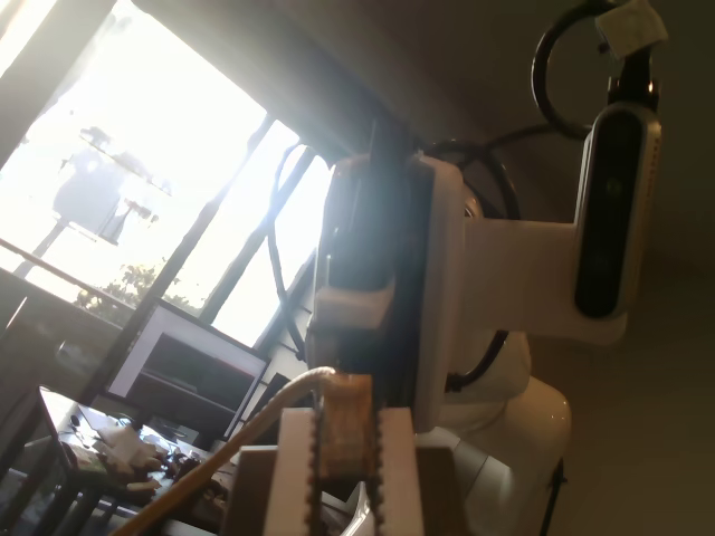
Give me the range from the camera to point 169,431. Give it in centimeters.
216.3 cm
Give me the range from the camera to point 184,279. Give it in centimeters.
311.4 cm
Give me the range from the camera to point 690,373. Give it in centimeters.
316.4 cm
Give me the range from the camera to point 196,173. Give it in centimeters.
308.0 cm
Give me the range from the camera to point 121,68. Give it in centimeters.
283.6 cm
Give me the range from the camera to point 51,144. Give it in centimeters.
274.5 cm
